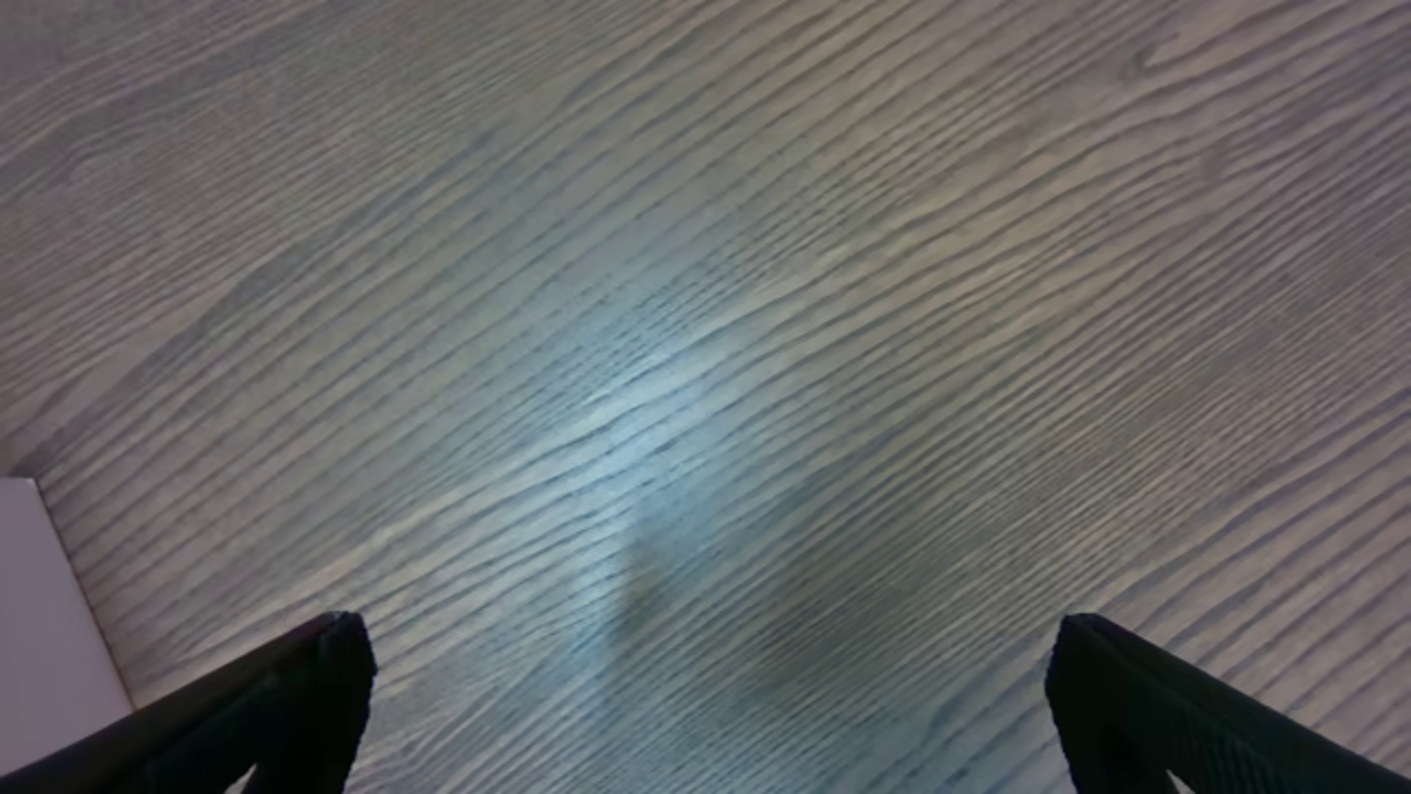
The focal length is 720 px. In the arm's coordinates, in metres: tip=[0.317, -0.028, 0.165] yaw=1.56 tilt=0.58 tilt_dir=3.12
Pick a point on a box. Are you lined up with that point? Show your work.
Box: at (45, 629)
Spot straight below the gripper: (698, 556)
Offset right in the image ≈ -0.227 m
Offset up in the image ≈ -0.025 m
Image right, in the arm's axes = (cos(yaw), sin(yaw)) = (cos(1.56), sin(1.56)) = (0.011, 1.000)
Image up, in the arm's axes = (-sin(yaw), cos(yaw)) = (-1.000, 0.011)
Move = offset right × image right + offset up × image up = -0.227 × (0.011, 1.000) + (-0.025) × (-1.000, 0.011) = (0.023, -0.227) m
New position = tip + move = (0.317, -0.028) + (0.023, -0.227) = (0.340, -0.255) m
Length of the move = √(0.023² + (-0.227)²) = 0.228 m
Lined up (within 0.02 m)? 0.228 ≥ 0.02, so no
